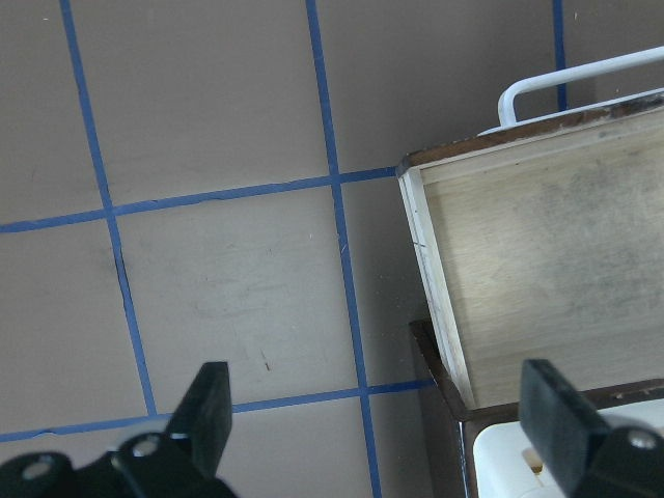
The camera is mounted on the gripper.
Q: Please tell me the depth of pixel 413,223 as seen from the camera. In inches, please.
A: about 15.0 inches
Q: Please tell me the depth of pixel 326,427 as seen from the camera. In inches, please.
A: about 21.7 inches
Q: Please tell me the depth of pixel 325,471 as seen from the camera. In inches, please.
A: about 22.0 inches
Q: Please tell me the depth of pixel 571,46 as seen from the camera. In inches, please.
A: about 19.1 inches
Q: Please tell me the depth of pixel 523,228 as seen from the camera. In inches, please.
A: about 15.6 inches
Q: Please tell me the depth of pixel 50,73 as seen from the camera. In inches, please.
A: about 19.2 inches
